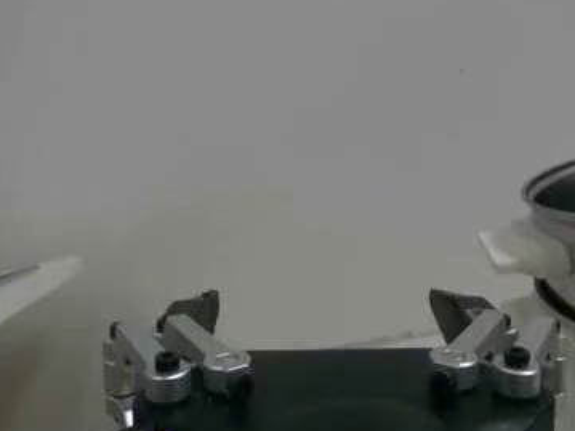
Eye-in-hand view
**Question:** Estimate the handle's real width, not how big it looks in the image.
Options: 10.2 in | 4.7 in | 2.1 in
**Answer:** 2.1 in

